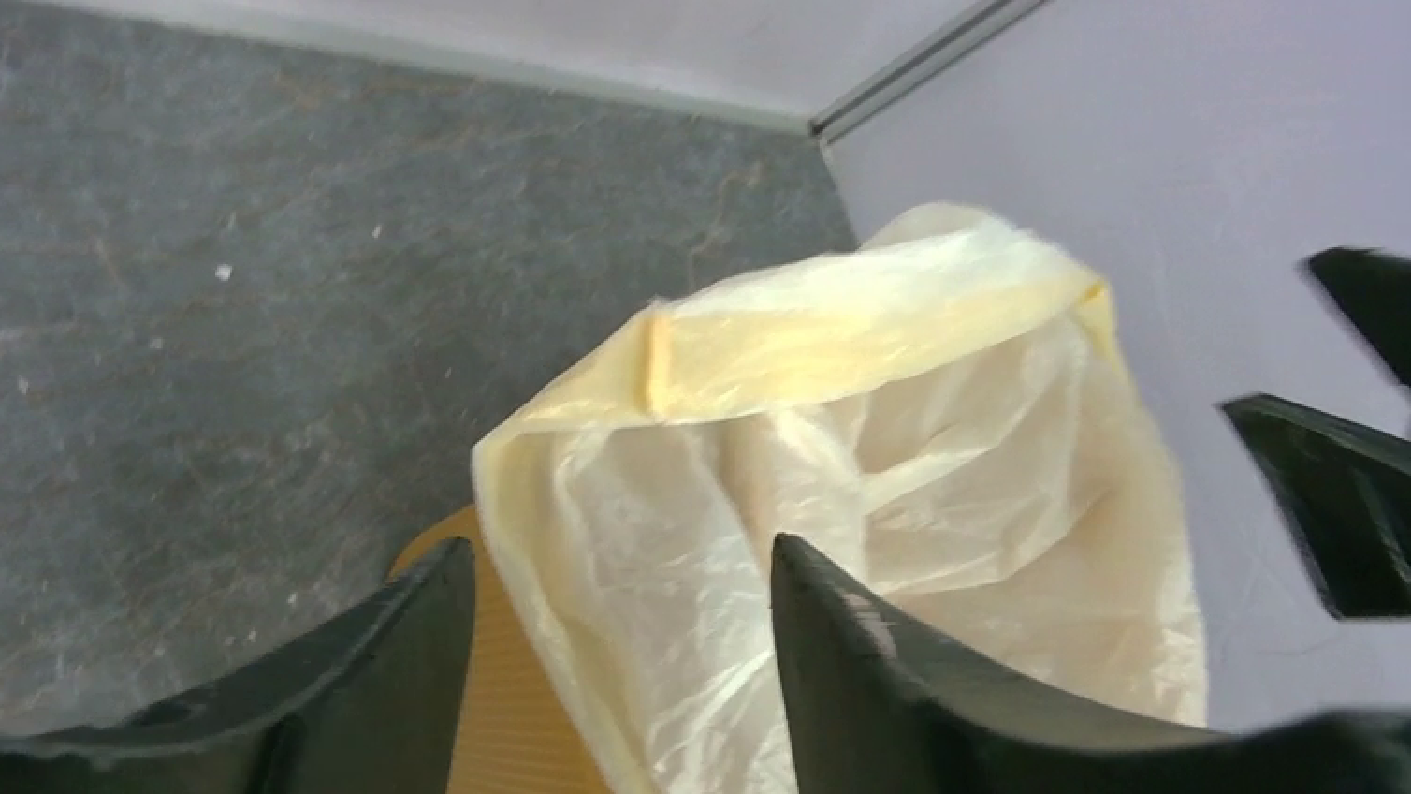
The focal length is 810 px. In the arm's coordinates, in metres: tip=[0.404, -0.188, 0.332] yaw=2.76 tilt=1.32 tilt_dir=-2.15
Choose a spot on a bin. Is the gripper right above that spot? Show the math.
Bin: at (519, 789)
Spot straight below the gripper: (227, 684)
Offset right in the image ≈ 0.084 m
Offset up in the image ≈ -0.045 m
Image right, in the arm's axes = (cos(yaw), sin(yaw)) = (cos(2.76), sin(2.76)) = (-0.928, 0.372)
Image up, in the arm's axes = (-sin(yaw), cos(yaw)) = (-0.372, -0.928)
Move = offset right × image right + offset up × image up = 0.084 × (-0.928, 0.372) + (-0.045) × (-0.372, -0.928) = (-0.061, 0.073) m
New position = tip + move = (0.404, -0.188) + (-0.061, 0.073) = (0.343, -0.115) m
Length of the move = √((-0.061)² + 0.073²) = 0.095 m
Lined up (within 0.02 m)? 0.095 ≥ 0.02, so no
